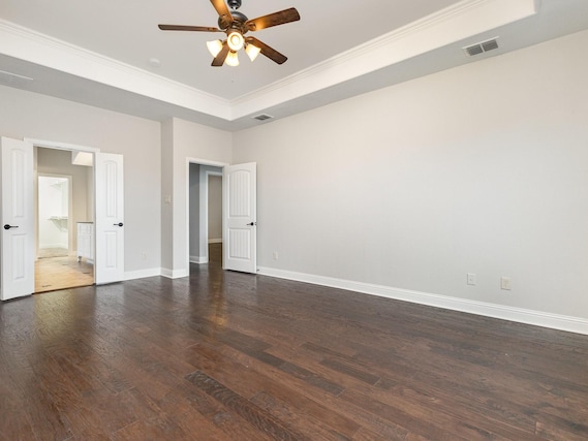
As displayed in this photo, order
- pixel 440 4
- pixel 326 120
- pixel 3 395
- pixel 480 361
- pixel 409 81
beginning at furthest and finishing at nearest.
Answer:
pixel 326 120
pixel 409 81
pixel 440 4
pixel 480 361
pixel 3 395

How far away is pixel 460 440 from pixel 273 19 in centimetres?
313

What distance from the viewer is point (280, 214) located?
5.52m

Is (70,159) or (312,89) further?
(70,159)

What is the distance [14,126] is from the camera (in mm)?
3961

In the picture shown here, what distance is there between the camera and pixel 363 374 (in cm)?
215

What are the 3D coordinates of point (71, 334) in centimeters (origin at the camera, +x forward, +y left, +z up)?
(273, 212, -108)

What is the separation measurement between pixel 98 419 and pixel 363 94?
4597 mm

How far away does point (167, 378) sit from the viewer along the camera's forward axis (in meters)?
2.02

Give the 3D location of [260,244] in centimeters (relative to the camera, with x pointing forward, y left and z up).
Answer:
(583, 66, -47)

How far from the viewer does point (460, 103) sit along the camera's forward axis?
3.65 metres

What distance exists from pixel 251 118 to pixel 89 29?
8.70 ft

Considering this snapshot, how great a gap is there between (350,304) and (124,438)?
288 centimetres

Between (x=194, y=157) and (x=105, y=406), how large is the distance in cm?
463

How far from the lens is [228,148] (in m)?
6.29

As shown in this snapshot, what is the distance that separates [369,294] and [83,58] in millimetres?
4925

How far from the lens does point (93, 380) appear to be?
1.97m

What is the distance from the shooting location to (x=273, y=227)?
18.5 ft

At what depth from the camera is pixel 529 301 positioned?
10.6 ft

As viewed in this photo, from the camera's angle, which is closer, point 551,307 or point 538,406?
point 538,406

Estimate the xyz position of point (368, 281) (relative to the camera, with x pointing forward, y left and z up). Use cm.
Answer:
(438, -107, -89)

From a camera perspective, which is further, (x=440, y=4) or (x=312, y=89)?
(x=312, y=89)

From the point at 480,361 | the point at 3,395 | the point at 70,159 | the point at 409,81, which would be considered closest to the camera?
the point at 3,395
